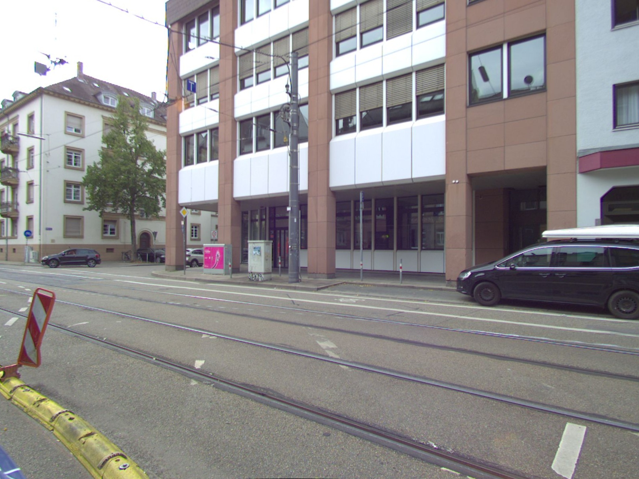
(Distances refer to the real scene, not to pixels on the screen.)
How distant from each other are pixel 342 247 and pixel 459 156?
9.47 metres

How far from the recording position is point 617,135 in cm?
1141

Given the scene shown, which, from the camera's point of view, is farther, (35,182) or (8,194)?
(8,194)

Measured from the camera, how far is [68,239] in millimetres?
35856

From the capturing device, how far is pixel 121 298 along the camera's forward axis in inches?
452

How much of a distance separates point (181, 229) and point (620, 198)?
20.7 m

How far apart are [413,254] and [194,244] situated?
35705 mm

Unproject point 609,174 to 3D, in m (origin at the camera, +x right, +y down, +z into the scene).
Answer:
(7.99, -1.74, 11.53)

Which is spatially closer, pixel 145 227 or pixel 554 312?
pixel 554 312

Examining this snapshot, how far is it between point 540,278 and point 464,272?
76.1 inches

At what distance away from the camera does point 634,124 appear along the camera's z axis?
1129 cm

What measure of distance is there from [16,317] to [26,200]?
3611 cm

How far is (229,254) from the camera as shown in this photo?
19.8 metres

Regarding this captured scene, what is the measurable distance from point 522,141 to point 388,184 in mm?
4655

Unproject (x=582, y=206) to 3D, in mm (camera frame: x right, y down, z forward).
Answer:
(7482, -916, 11864)

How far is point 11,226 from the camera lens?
3893 cm

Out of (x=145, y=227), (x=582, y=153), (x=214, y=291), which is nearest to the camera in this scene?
(x=582, y=153)

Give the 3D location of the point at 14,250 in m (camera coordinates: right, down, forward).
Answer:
(-30.54, 1.06, 38.15)

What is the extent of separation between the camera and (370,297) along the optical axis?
13.0 metres

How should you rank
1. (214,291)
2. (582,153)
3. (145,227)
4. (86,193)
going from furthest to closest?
(145,227) → (86,193) → (214,291) → (582,153)

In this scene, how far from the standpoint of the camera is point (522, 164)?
12718mm

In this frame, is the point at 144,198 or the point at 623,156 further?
the point at 144,198

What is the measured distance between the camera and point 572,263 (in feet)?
32.2
